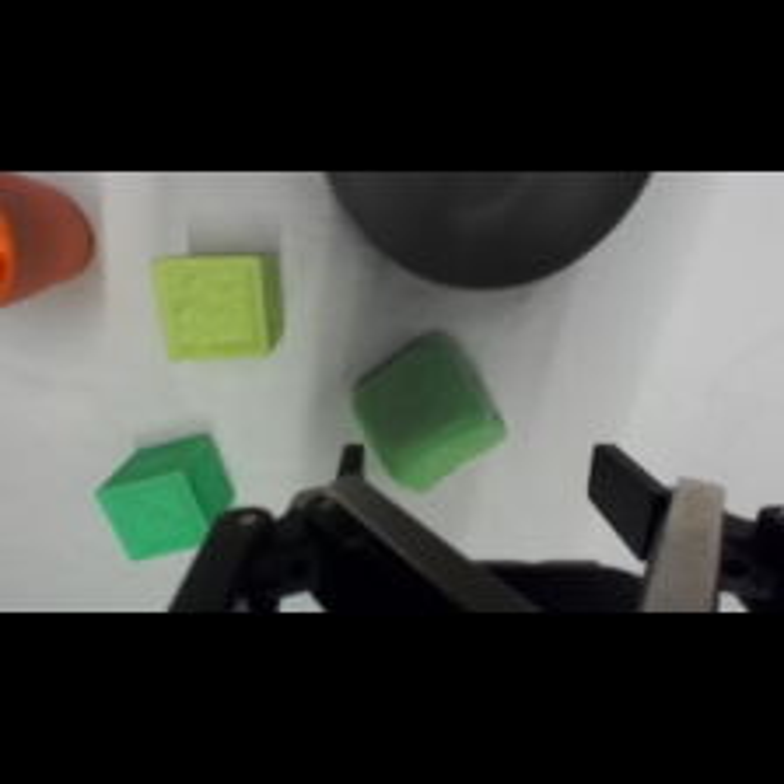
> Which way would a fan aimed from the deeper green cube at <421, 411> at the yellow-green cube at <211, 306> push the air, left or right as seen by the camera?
left
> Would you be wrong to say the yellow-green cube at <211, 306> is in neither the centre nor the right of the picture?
no
